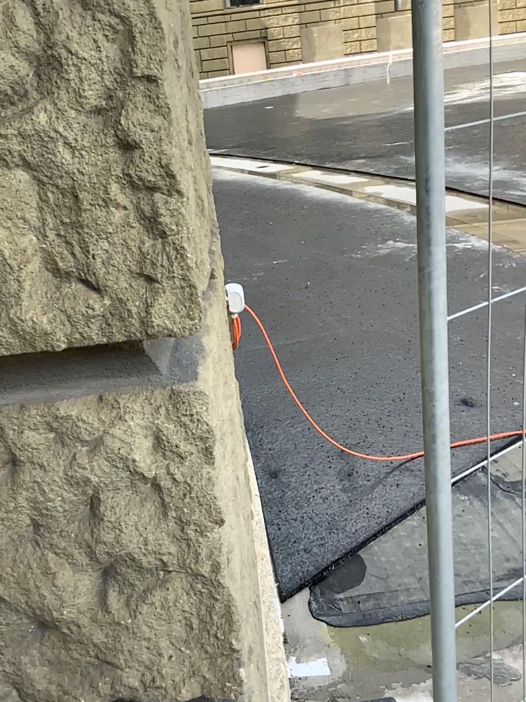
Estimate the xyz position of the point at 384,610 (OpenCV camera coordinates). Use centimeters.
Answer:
(40, 85, 284)

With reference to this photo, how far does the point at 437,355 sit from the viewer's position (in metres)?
1.35

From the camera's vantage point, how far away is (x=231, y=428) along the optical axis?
129 centimetres

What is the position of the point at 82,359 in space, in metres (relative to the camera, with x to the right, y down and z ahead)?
(-0.23, 0.01, 1.09)

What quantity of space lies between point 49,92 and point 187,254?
22cm

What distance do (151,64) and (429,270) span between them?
579mm

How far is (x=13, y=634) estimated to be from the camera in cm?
113

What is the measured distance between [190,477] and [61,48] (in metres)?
0.51

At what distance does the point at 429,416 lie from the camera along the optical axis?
4.53 feet

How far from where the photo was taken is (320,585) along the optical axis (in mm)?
3021

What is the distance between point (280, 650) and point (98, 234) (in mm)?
1511

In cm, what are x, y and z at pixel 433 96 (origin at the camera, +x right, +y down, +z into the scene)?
(23, -34, 115)

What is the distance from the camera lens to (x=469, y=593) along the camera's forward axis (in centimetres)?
279

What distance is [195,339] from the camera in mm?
1104

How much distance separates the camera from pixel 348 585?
2.97m

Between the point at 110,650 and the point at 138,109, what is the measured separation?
27.5 inches

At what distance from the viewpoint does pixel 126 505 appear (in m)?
1.06
